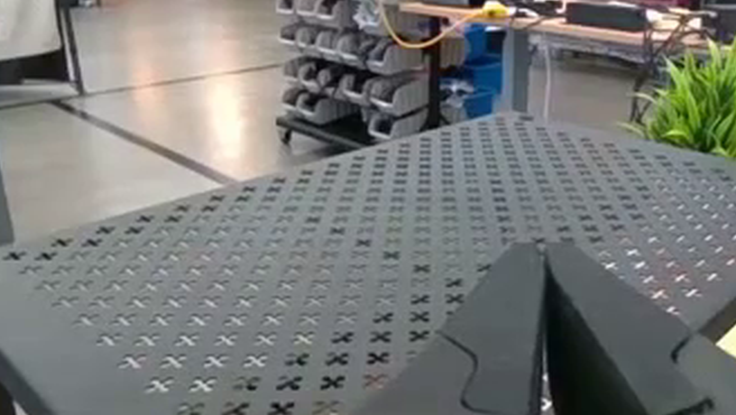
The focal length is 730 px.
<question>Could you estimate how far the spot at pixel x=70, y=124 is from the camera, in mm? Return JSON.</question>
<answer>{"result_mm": 4146}</answer>
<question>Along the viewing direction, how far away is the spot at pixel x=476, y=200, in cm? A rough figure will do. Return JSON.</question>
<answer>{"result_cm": 31}</answer>
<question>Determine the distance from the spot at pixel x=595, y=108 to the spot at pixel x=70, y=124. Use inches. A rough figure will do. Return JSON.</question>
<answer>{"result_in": 110}</answer>
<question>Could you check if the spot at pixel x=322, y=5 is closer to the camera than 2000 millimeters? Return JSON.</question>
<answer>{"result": false}</answer>
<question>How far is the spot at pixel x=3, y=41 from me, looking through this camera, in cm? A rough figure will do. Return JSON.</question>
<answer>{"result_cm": 388}</answer>
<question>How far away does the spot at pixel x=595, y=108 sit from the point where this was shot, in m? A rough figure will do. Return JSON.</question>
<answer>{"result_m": 3.47}</answer>
